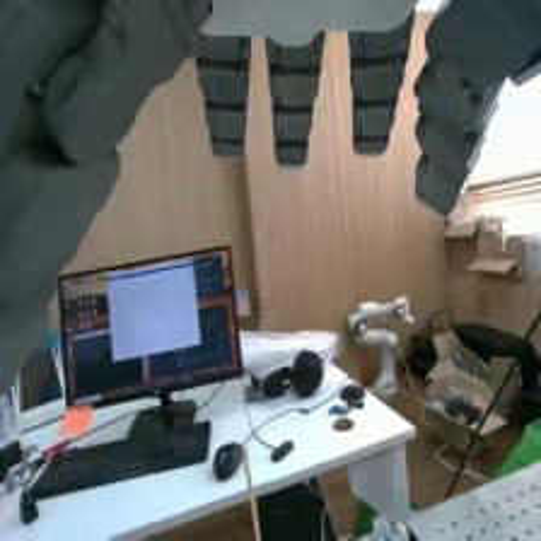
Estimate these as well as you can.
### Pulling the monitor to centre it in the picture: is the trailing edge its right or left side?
left

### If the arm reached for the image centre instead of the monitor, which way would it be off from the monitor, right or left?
right

